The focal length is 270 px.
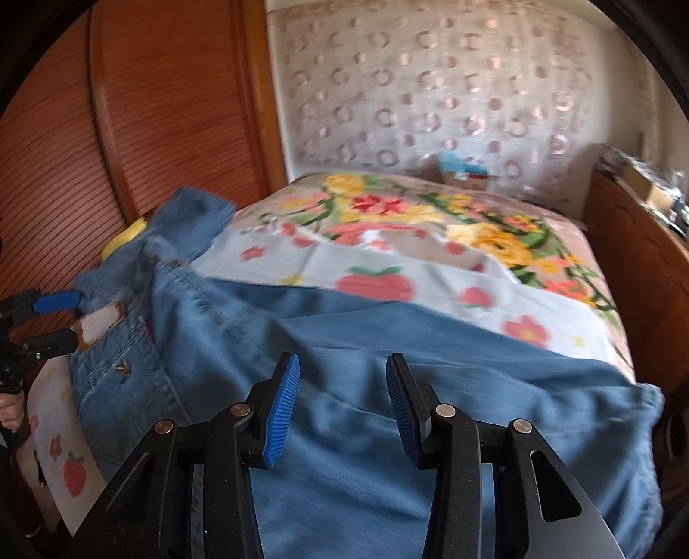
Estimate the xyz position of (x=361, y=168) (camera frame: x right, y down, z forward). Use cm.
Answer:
(16.6, -97.8, 188.4)

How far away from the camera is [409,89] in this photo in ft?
4.49

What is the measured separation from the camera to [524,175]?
1375 mm

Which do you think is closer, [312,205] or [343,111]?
[312,205]

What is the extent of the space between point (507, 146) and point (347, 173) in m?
1.12

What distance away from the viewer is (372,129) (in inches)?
65.41

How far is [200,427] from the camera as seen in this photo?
0.232 feet

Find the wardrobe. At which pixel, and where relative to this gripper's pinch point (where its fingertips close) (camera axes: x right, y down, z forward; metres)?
[150,129], offset (-0.616, -0.593, 0.477)

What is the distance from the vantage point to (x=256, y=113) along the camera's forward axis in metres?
1.01

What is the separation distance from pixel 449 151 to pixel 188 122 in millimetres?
1564

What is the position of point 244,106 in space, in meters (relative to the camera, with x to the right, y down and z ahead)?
(-0.418, -0.858, 0.943)

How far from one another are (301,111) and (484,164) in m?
1.42

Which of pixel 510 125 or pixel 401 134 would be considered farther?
pixel 401 134

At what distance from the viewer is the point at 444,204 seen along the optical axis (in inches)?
36.74

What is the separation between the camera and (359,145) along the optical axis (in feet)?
5.83

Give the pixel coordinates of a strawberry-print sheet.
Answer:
[431,284]

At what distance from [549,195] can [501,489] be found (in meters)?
2.04

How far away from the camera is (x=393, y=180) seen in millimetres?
1153

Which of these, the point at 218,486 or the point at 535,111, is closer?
the point at 218,486
